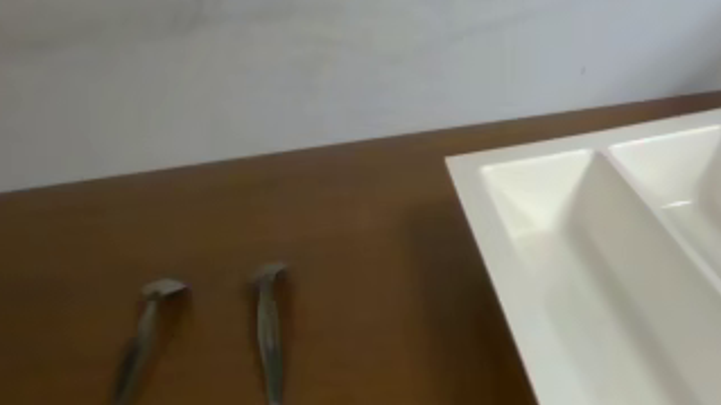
The picture puts pixel (654, 250) at a depth of 36.6 centimetres.
Seen from the camera, pixel (383, 107) lies at a depth of 62.0 centimetres.
Relative to the camera, pixel (127, 261) sits at a depth of 51.5 centimetres.
The camera depth at pixel (270, 281) is 45.4 centimetres.
The distance between the camera and pixel (209, 93) comes out to 61.8 centimetres.
Measured from the camera, pixel (89, 279) is 50.2 centimetres away.
The estimated distance from pixel (270, 281) to pixel (209, 93) is 22.5 centimetres.
